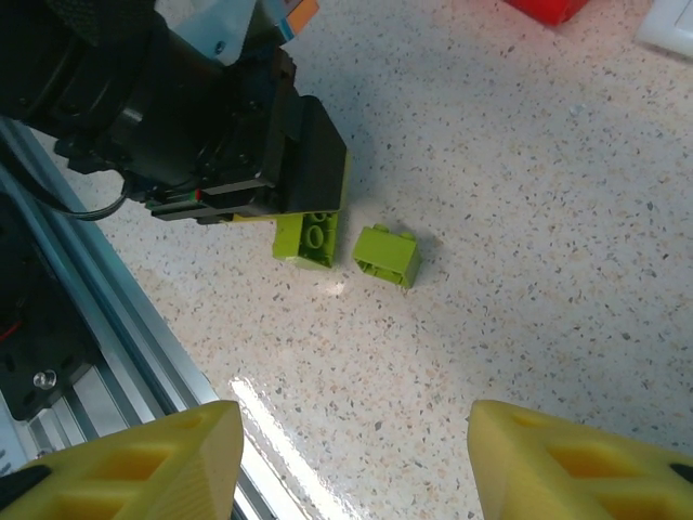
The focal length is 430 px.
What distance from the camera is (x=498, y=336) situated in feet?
0.758

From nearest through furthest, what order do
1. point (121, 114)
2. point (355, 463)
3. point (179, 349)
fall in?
point (121, 114) → point (355, 463) → point (179, 349)

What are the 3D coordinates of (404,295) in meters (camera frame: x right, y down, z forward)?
(0.033, 0.018, 0.251)

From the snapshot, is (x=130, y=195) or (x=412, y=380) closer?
(x=130, y=195)

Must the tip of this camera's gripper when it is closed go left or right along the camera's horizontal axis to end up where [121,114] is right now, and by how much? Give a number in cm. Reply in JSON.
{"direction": "left", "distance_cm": 7.7}

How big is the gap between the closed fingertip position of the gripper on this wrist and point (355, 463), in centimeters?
15.6

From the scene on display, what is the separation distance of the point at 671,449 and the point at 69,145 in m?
0.282

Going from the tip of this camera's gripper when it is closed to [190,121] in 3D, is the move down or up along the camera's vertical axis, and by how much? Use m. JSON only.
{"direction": "up", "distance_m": 0.088}

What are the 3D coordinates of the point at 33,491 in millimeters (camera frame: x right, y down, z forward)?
(-43, 31, 57)

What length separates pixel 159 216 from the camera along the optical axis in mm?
206

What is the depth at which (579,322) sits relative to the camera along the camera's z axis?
223 millimetres

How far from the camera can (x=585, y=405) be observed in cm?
21.1

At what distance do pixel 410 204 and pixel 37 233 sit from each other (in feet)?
0.993

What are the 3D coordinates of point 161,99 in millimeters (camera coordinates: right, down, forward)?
(-65, -57, 146)

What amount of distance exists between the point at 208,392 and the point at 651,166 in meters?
0.294

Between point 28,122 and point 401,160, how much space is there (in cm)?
20.1

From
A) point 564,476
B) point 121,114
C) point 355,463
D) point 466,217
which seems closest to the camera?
point 564,476

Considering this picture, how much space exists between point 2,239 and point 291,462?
28.4 cm

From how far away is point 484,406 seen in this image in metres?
0.085

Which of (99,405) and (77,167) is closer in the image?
(77,167)

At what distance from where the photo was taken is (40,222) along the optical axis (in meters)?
0.346

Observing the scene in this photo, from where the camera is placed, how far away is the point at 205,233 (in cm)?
30.1

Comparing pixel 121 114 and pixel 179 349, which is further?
pixel 179 349

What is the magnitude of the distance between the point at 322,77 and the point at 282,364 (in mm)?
211

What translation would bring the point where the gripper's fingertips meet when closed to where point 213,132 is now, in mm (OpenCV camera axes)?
(-54, -86, 73)

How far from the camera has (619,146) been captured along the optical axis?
9.63 inches

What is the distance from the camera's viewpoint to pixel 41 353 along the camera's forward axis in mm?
293
